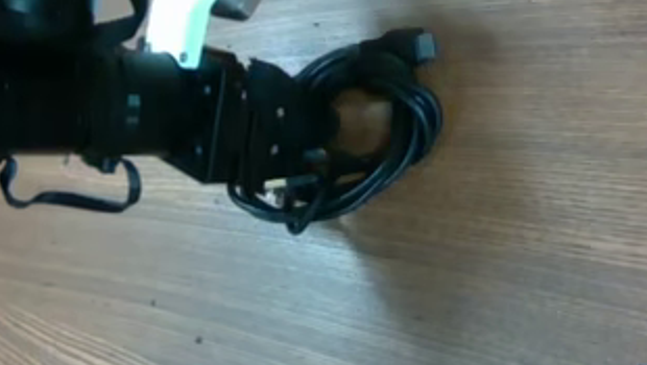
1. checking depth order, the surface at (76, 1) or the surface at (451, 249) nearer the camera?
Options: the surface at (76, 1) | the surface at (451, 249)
the surface at (76, 1)
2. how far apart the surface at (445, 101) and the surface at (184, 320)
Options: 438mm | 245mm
245mm
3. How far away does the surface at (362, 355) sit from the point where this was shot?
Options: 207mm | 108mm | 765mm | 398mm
398mm
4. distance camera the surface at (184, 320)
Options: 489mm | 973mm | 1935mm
489mm
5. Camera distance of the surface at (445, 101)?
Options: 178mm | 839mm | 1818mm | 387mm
387mm
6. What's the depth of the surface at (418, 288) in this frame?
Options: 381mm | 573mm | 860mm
381mm
